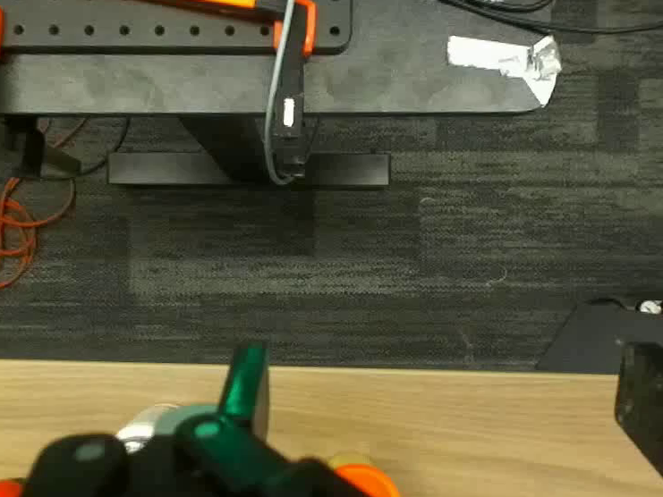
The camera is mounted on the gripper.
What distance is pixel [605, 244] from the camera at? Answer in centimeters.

Its depth is about 151.2 cm.

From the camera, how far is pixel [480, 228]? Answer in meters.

1.506 m from the camera.

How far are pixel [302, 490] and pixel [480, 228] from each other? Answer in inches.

57.4 in or so.

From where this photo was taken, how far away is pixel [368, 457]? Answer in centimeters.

Looks like 41.9 cm.

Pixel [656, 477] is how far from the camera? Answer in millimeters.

The depth is 424 mm.

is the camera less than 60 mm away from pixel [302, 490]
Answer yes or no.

No.

